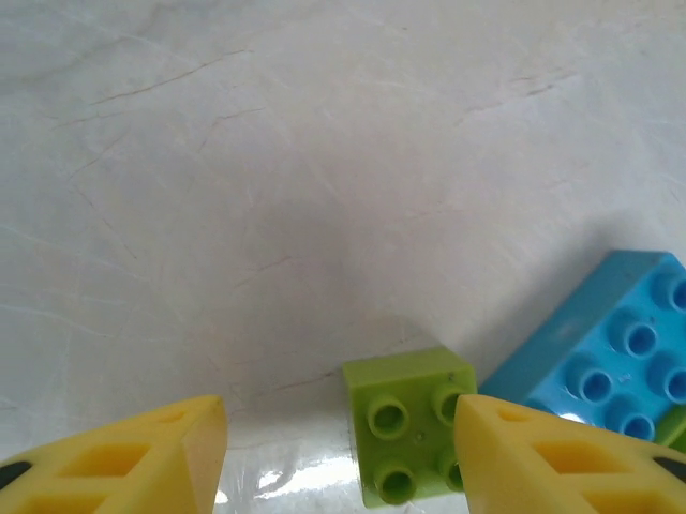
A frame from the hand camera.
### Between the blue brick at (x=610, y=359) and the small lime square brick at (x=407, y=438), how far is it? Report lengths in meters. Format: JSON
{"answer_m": 0.056}

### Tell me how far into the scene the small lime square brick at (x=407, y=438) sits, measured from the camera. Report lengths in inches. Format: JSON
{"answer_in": 3.9}

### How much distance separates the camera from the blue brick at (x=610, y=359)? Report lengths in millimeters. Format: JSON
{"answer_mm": 106}

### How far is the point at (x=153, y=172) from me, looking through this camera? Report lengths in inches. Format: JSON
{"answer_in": 4.4}

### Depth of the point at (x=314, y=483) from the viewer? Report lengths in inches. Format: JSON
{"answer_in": 4.7}

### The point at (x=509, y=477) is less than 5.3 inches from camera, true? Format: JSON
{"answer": true}

